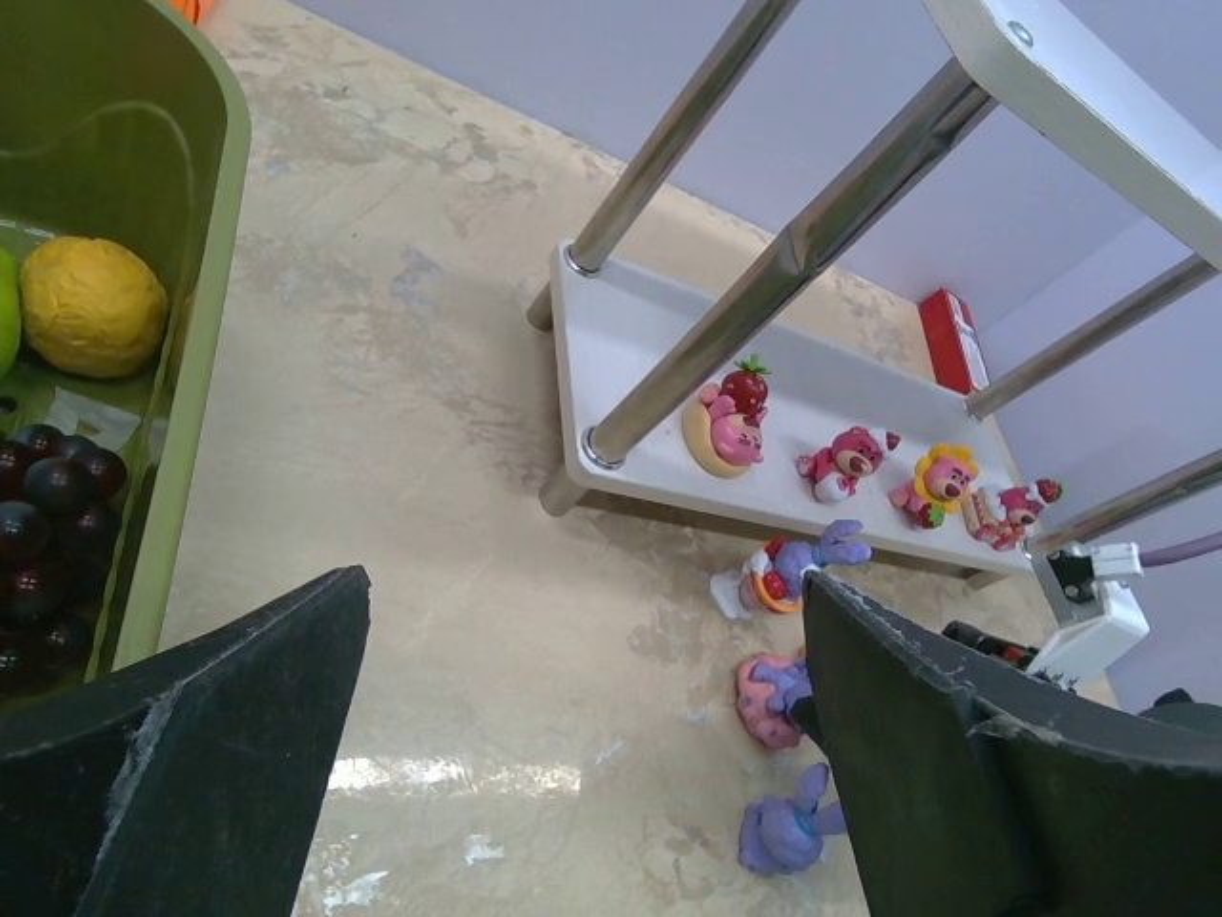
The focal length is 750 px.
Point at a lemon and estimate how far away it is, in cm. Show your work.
Location: (96, 306)
Endpoints: (94, 239), (94, 377)
Apparent size = 377 - 239 = 138 px
Real size ≈ 6.1 cm
Distance = focal length * real size / apparent size = 750 * 6.1 / 138 = 33.2 cm
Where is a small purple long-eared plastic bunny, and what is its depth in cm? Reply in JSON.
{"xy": [783, 831], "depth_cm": 40.7}
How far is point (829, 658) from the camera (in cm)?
12.9
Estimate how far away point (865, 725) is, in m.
0.109
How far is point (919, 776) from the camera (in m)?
0.091
